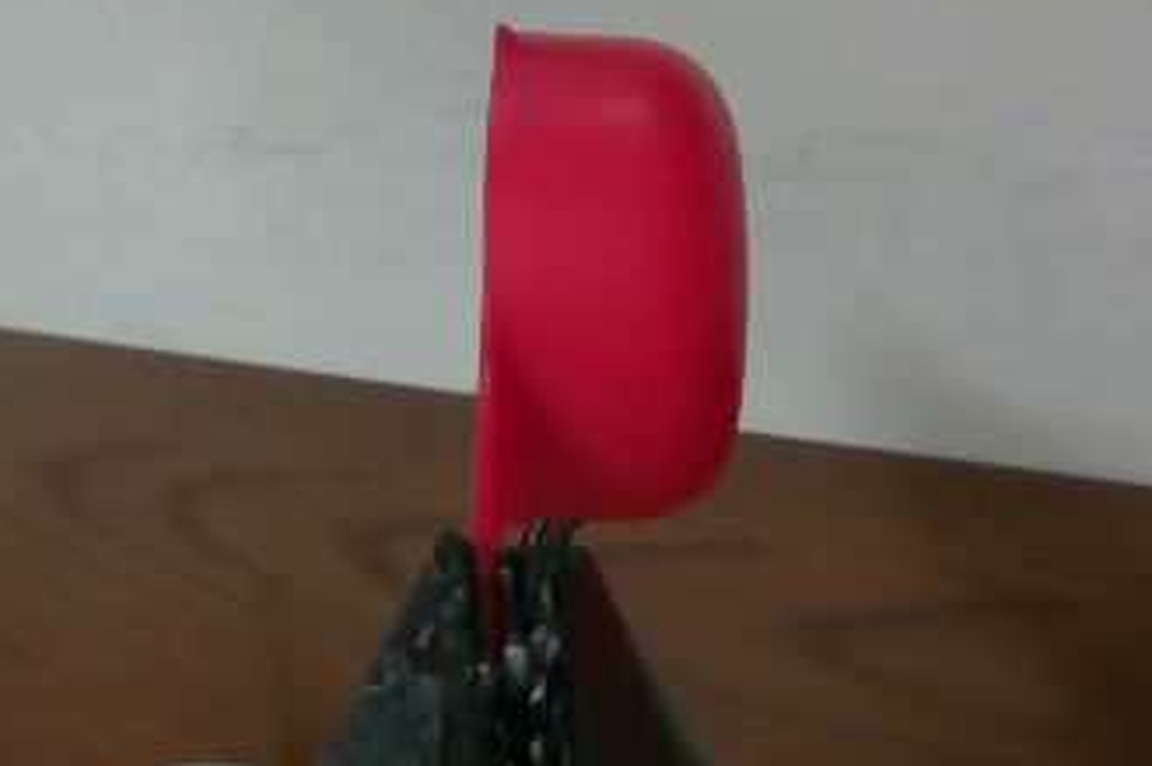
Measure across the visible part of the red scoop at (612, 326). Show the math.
Physical size ≈ 4.3 cm
Edges: (605, 520), (623, 41)
Size in pixels = √((623 - 605)² + (520 - 41)²) = 479 px
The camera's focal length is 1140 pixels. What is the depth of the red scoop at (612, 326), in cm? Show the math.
Depth = focal length × physical size / size in pixels = 1140 × 4.3 / 479 = 10.2 cm
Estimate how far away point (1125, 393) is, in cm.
44.1
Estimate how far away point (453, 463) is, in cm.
55.6
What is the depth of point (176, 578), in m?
0.53
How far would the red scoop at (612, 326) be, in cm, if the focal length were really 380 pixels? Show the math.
Depth = focal length × physical size / size in pixels = 380 × 4.3 / 479 = 3.4 cm
